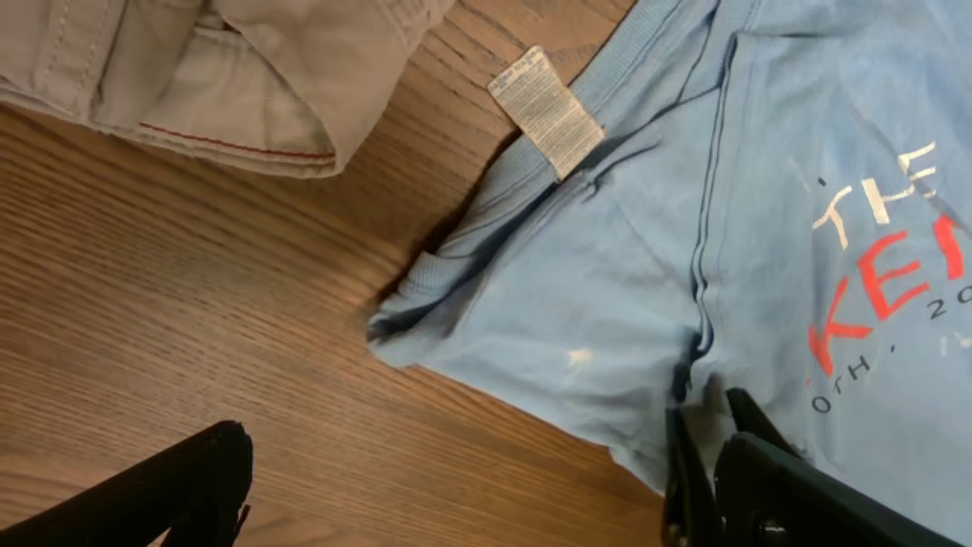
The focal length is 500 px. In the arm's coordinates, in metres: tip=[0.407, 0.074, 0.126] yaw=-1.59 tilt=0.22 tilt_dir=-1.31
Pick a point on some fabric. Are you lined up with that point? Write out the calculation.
Fabric: pixel (744, 249)
Where the gripper would land: (420, 237)
Offset right in the image ≈ 0.159 m
Offset up in the image ≈ -0.014 m
Image right, in the arm's axes = (cos(yaw), sin(yaw)) = (cos(-1.59), sin(-1.59)) = (-0.019, -1.000)
Image up, in the arm's axes = (-sin(yaw), cos(yaw)) = (1.000, -0.019)
Move = offset right * image right + offset up * image up = 0.159 * (-0.019, -1.000) + (-0.014) * (1.000, -0.019) = (-0.017, -0.159) m
Target = tip + move = (0.407, 0.074) + (-0.017, -0.159) = (0.390, -0.085) m
Distance to move = sqrt((-0.017)^2 + (-0.159)^2) = 0.160 m
Lined up (within 0.02 m)? 0.160 >= 0.02, so no
